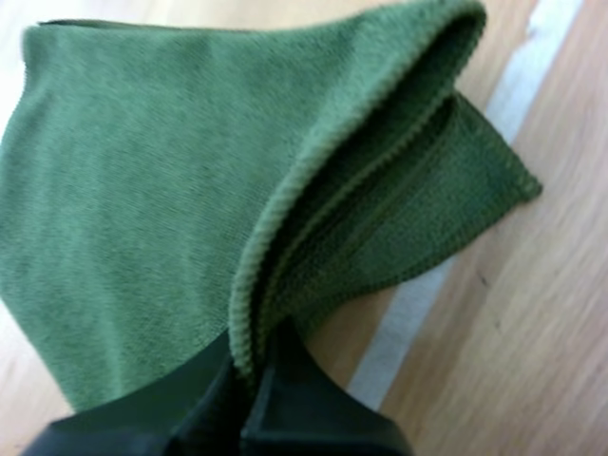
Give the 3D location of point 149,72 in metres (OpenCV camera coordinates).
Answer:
(-0.082, -0.082, 0.189)

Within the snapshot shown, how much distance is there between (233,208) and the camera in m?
0.146

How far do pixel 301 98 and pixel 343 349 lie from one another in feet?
0.300

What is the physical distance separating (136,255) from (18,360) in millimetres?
145

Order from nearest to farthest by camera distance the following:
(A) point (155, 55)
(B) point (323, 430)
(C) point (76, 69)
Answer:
(B) point (323, 430) < (A) point (155, 55) < (C) point (76, 69)

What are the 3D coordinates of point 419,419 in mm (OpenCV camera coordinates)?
(33, 55, 107)

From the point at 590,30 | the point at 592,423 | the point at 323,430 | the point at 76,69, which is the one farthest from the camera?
the point at 76,69

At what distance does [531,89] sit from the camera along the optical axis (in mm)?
113

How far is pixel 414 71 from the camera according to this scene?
10.4cm

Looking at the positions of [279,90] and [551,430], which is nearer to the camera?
[551,430]

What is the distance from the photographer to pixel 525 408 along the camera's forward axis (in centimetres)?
9.5

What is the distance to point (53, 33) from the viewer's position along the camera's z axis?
0.786ft

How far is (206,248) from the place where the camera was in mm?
148

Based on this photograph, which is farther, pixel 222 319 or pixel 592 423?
pixel 222 319

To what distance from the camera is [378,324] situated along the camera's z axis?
0.120 m

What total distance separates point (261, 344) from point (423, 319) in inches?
2.03

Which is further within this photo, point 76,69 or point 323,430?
point 76,69

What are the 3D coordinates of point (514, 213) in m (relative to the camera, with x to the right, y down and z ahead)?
(0.060, -0.005, 0.106)

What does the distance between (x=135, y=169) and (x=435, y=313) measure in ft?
0.498

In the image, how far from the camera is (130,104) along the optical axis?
0.193 meters

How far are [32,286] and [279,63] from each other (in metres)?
0.174

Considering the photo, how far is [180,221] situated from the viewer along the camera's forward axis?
0.158m
